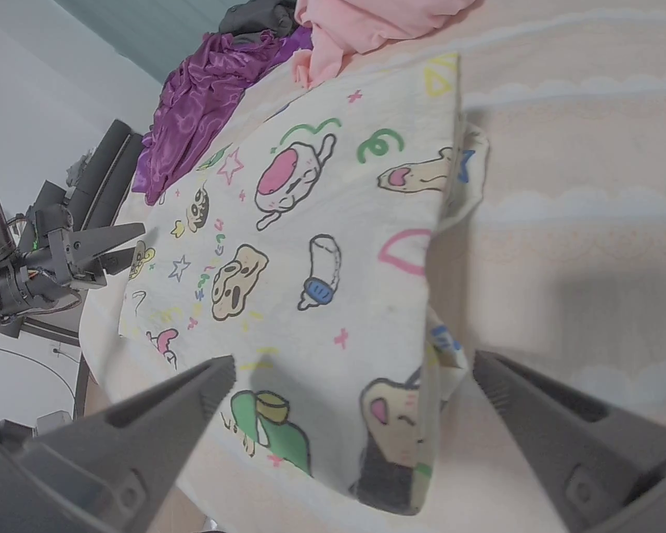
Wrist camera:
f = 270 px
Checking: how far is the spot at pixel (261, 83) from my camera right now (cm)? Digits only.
32.4

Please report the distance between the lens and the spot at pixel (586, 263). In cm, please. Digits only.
8.2

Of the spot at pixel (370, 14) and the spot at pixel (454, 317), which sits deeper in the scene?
spot at pixel (370, 14)

